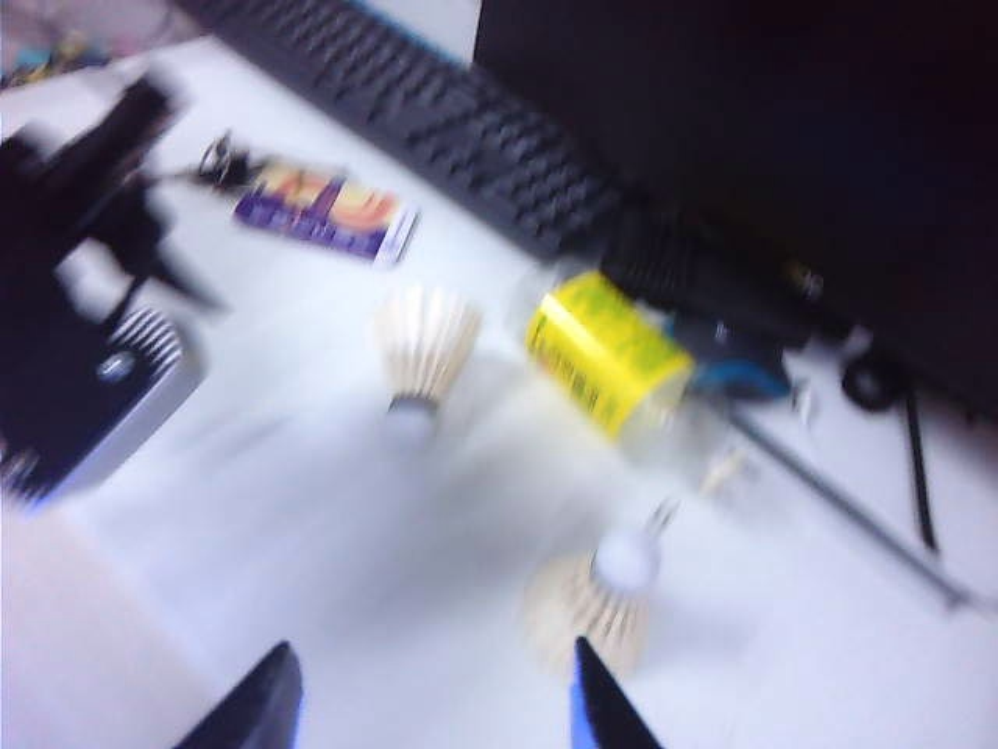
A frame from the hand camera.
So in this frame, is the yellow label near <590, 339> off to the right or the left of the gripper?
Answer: right
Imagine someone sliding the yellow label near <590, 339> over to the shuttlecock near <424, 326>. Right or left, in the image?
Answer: left
